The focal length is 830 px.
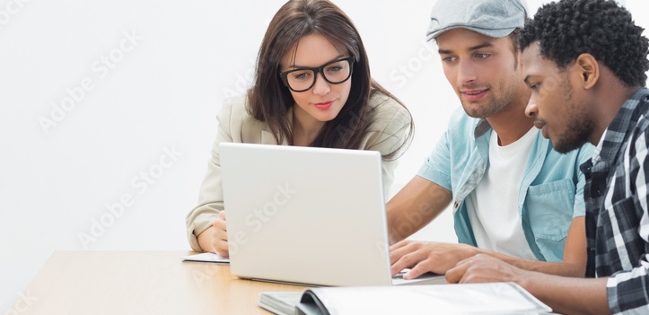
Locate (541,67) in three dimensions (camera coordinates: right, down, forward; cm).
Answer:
(38, -16, 147)

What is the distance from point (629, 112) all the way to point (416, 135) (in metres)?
1.65

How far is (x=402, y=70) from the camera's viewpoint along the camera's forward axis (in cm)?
298

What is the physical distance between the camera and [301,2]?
85.4 inches

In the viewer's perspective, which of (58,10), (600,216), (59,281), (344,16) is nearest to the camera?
(600,216)

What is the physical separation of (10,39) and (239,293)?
1.74 m

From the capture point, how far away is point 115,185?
2930 mm

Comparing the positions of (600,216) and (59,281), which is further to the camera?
(59,281)

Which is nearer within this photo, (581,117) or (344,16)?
(581,117)

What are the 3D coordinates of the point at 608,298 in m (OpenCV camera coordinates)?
(0.43, 0.21, 1.25)

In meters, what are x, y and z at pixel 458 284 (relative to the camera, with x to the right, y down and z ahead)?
(0.21, 0.20, 1.32)

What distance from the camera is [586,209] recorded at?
1.50 m

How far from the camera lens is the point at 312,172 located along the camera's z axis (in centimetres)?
143

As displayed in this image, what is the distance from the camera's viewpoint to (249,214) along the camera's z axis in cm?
154

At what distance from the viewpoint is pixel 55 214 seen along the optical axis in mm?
2916

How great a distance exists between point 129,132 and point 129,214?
0.29 meters

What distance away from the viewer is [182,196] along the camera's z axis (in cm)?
298

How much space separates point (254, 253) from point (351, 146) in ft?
2.19

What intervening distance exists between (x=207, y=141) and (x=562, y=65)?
1.73m

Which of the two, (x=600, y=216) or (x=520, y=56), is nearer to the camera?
(x=600, y=216)

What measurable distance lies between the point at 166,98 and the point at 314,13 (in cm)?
97

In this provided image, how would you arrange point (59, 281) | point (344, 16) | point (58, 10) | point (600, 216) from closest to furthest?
point (600, 216)
point (59, 281)
point (344, 16)
point (58, 10)

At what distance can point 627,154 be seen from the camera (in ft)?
4.32
